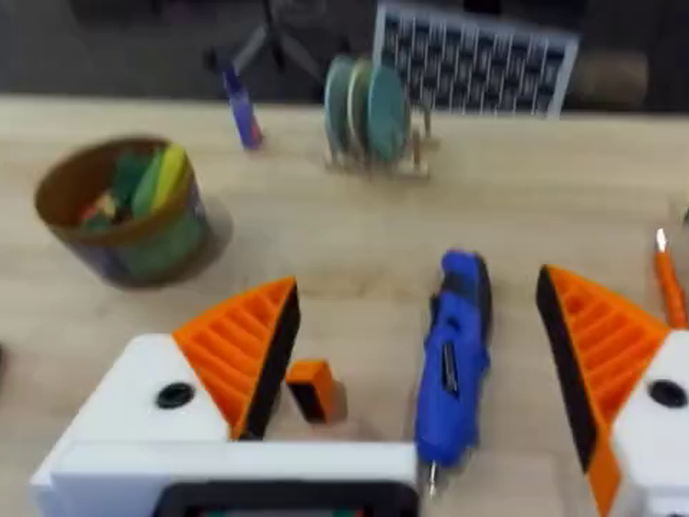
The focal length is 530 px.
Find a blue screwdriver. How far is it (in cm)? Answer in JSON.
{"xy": [455, 364], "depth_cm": 42.0}
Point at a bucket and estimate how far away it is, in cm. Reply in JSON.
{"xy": [139, 252], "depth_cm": 47.9}
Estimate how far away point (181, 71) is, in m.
2.538
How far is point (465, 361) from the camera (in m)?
0.425
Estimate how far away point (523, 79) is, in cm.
153.2
